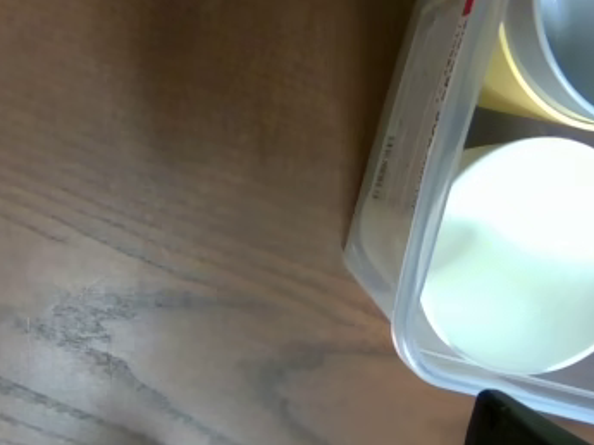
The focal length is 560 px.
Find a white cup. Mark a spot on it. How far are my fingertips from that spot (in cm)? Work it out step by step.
Where the fingertips would meet: at (214, 420), depth ≈ 9.5 cm
White cup: at (539, 261), depth ≈ 19.7 cm
Forward = object depth - fingertip depth = 19.7 - 9.5 = 10.2 cm
Right of the fingertips ≈ 11.4 cm
Down from the fingertips ≈ -2.0 cm
Straight-line distance = √(forward² + right² + down²) = √(10.2² + 11.4² + (-2.0)²) = 15.4 cm
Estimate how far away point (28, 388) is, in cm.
25.8
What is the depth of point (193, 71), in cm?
24.2
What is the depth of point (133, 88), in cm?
24.2
